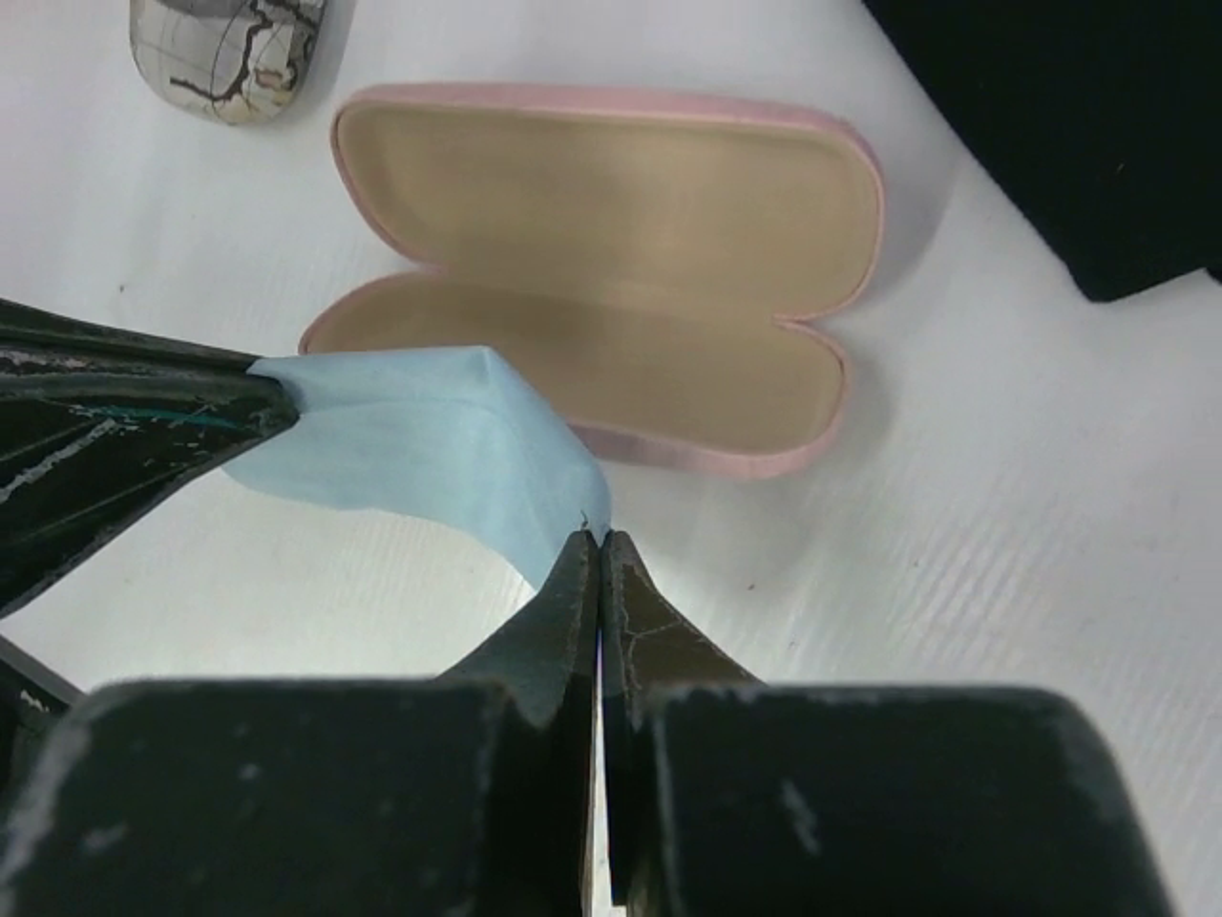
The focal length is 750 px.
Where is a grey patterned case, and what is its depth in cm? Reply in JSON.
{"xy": [239, 46], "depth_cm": 24.2}
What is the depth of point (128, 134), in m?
0.299
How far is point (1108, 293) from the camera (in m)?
0.178
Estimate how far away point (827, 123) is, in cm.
16.7
